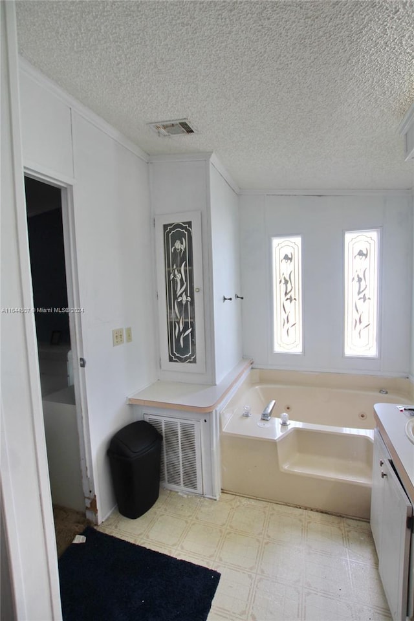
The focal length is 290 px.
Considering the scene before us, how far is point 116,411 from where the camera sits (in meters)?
1.95

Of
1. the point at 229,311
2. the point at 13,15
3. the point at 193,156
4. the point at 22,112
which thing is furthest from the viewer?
the point at 229,311

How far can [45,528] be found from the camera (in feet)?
2.74

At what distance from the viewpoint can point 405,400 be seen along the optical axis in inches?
104

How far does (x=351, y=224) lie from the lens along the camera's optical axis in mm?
2836

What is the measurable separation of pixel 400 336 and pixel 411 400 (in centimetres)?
59

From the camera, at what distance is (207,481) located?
6.68ft

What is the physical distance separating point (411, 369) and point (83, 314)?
290cm

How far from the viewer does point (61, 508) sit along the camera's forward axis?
1950 mm

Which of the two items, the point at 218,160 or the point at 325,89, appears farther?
the point at 218,160

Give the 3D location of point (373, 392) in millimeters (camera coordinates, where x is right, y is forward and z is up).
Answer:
(1580, 2756, -783)

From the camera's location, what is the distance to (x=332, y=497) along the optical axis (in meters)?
1.87

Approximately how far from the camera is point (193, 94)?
1.45 m

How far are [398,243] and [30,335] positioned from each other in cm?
306

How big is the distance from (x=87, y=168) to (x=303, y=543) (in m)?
2.51

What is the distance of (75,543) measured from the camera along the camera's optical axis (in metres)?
1.67

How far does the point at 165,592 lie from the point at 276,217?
117 inches

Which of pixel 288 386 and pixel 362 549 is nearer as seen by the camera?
pixel 362 549

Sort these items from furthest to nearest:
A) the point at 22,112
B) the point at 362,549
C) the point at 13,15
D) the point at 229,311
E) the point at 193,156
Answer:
the point at 229,311, the point at 193,156, the point at 362,549, the point at 22,112, the point at 13,15

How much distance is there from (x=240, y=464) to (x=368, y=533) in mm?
829

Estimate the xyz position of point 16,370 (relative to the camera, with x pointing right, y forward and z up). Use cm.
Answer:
(-51, 78, -16)

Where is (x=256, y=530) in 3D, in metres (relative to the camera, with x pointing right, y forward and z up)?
(0.30, 1.76, -1.34)

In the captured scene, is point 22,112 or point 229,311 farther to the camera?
point 229,311
